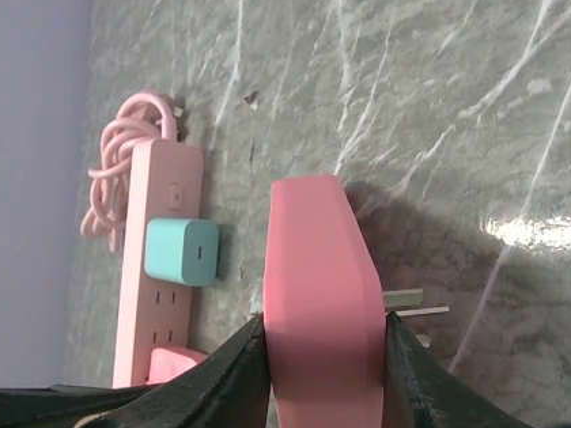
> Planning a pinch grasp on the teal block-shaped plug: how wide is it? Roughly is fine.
About 5 cm
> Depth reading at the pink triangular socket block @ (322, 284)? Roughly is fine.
About 14 cm
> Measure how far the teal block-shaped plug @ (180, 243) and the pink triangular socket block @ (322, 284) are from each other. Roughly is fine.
About 22 cm
